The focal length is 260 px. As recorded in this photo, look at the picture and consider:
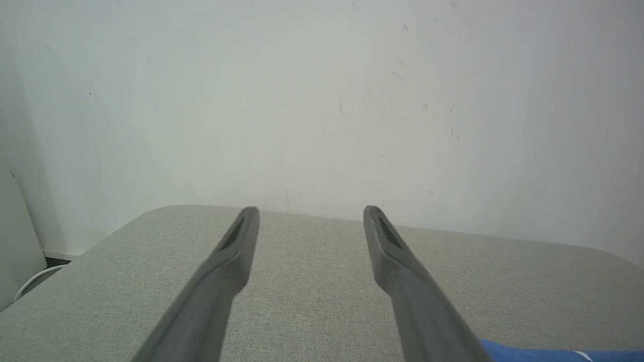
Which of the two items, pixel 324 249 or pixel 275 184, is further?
pixel 275 184

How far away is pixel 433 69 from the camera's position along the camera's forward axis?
58.4 cm

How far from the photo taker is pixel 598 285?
384 millimetres

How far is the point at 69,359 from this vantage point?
0.232 m

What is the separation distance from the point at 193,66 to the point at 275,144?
0.872 feet

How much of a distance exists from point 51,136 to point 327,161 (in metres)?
0.789

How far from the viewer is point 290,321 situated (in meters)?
0.287

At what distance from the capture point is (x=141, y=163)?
71.5 cm

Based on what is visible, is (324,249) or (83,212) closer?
(324,249)

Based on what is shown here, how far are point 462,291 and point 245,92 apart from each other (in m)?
0.594

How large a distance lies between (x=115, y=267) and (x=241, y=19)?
1.764 feet

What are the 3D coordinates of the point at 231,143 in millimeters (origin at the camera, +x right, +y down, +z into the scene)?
(-238, -99, 678)

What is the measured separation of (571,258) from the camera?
1.481 ft

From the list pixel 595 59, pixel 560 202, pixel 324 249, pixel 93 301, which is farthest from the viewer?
pixel 560 202

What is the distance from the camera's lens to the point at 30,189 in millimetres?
774

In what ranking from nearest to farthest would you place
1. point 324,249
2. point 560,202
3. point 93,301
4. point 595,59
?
1. point 93,301
2. point 324,249
3. point 595,59
4. point 560,202

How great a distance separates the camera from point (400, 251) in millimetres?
77

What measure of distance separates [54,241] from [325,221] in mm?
998

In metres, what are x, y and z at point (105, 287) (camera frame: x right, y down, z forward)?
(-0.274, 0.135, 0.317)

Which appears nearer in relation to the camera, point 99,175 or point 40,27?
point 40,27

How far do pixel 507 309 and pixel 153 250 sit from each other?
1.670 ft

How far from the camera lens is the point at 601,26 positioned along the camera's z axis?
20.95 inches

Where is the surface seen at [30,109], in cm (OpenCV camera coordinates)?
(-81.2, -20.0, 66.7)
